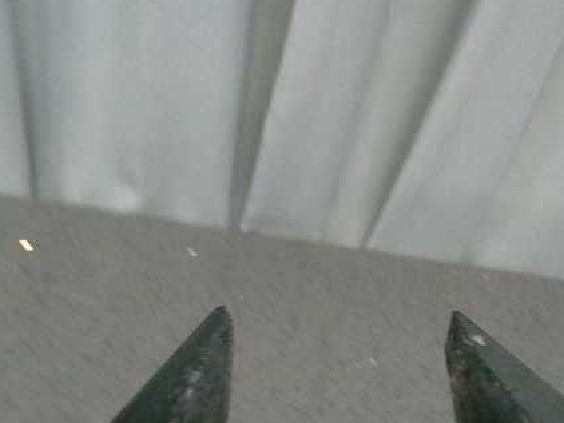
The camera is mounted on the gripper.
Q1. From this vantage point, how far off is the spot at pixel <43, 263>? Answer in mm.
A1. approximately 438 millimetres

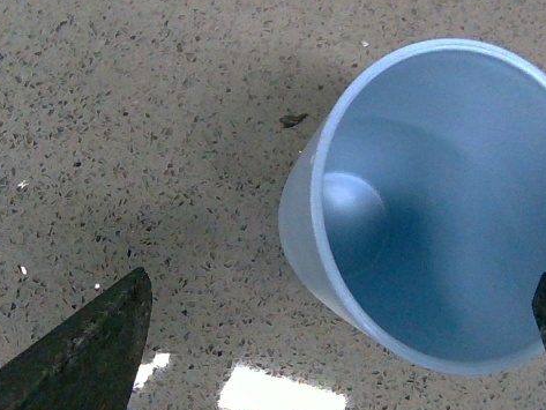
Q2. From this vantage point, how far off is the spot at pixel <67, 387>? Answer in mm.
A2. approximately 72 millimetres

